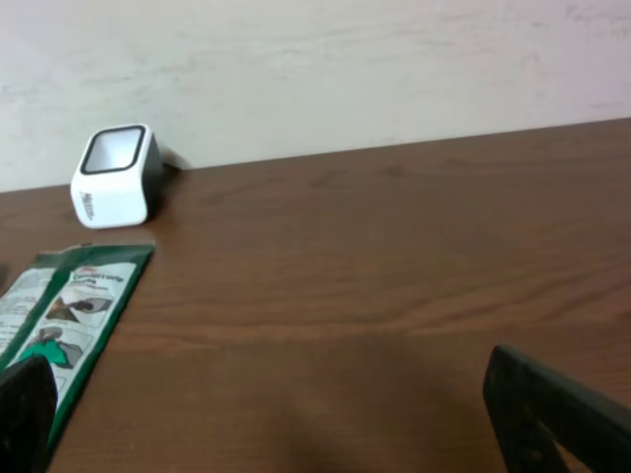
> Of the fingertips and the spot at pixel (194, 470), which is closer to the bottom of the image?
the spot at pixel (194, 470)
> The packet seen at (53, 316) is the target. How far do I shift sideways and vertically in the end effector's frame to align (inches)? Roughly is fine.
7in to the left, then 6in down
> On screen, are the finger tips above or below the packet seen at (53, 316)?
below
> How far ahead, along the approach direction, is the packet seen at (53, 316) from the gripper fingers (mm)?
225mm
